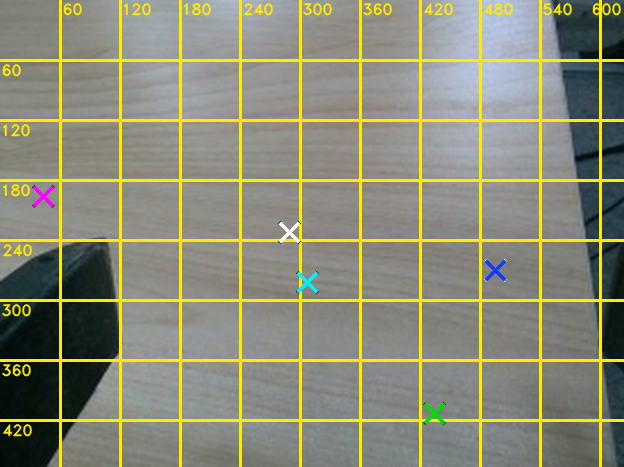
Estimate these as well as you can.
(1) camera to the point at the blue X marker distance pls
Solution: 5.2 in
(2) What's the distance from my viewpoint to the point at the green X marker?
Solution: 4.4 in
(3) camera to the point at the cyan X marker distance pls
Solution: 5.4 in
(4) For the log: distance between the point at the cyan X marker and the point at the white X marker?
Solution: 0.8 in
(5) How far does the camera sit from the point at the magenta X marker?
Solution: 6.9 in
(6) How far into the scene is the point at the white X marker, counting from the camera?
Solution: 5.9 in
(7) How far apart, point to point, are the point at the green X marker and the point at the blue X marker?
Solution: 1.7 in
